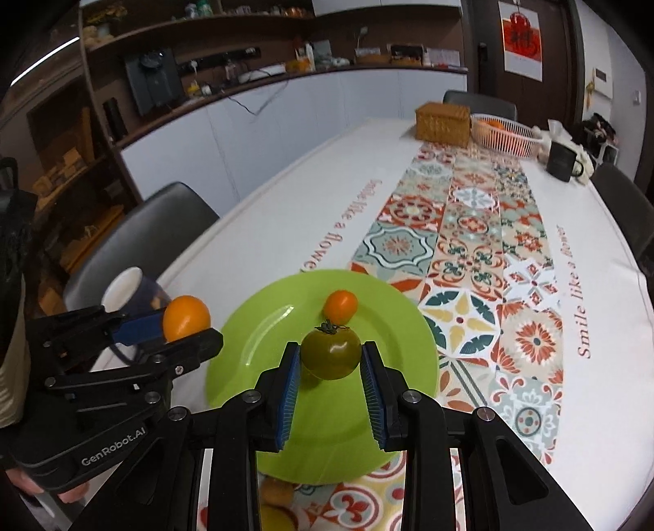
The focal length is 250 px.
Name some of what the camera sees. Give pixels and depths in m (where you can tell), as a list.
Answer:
- black mug (562,161)
- green tomato (331,353): 0.108 m
- wicker box (444,125): 0.547 m
- white basket (505,137): 0.495 m

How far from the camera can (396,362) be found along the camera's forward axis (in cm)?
21.4

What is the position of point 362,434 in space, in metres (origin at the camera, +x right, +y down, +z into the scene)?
(0.025, 0.122, 0.173)

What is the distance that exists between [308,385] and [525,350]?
22.5cm

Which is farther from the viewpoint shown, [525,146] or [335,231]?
[525,146]

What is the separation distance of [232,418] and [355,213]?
37.4 cm

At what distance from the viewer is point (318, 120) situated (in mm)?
1342

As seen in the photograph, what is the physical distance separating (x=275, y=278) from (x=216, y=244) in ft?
0.529

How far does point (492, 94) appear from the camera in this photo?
125.0 cm

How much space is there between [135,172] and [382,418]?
37.62 inches

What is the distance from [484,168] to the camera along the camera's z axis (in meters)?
0.471

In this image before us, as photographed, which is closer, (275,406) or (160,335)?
(275,406)

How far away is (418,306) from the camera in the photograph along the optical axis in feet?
0.858

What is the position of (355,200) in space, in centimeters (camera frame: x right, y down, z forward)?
(4.4, -14.1, 42.4)

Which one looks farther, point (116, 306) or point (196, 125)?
point (196, 125)

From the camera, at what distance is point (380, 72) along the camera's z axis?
48.98 inches

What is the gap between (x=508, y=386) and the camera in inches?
7.15

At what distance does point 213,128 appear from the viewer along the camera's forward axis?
0.801m
